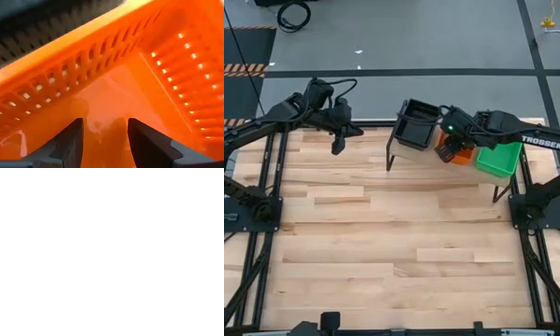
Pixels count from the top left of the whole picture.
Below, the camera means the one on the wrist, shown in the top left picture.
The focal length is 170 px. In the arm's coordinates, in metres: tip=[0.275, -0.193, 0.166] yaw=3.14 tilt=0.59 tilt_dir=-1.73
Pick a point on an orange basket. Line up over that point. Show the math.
Orange basket: at (135, 68)
Going straight down, the gripper lands at: (103, 126)
Error right in the image: about 0.026 m
Error up in the image: about 0.045 m
Image right, in the arm's axes = (cos(yaw), sin(yaw)) = (cos(3.14), sin(3.14)) = (-1.000, 0.002)
Image up, in the arm's axes = (-sin(yaw), cos(yaw)) = (-0.002, -1.000)
Move = error right * image right + error up * image up = 0.026 * (-1.000, 0.002) + 0.045 * (-0.002, -1.000) = (-0.026, -0.045) m
New position = tip + move = (0.275, -0.193) + (-0.026, -0.045) = (0.249, -0.238) m
Length of the move = sqrt((-0.026)^2 + (-0.045)^2) = 0.052 m
Lined up already (within 0.02 m)? 0.052 >= 0.02, so no
